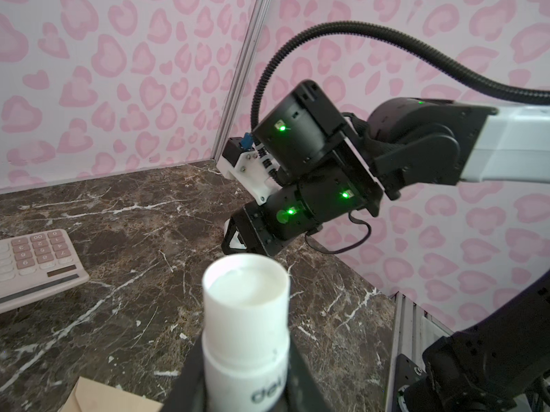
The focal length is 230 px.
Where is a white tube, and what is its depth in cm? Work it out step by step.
Pixel: (244, 281)
Opposite edges: (202, 333), (288, 334)
Apparent size = sqrt((288 - 202)^2 + (334 - 333)^2) = 86 px
Physical size: about 2.3 cm
Distance = focal length * physical size / apparent size = 230 * 2.3 / 86 = 6.2 cm
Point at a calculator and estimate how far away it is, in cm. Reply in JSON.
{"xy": [21, 269], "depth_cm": 31.9}
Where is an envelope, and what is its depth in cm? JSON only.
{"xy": [94, 397], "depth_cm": 26.3}
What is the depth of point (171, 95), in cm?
62.6
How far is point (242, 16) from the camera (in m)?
0.667
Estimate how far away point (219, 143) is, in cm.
86.7
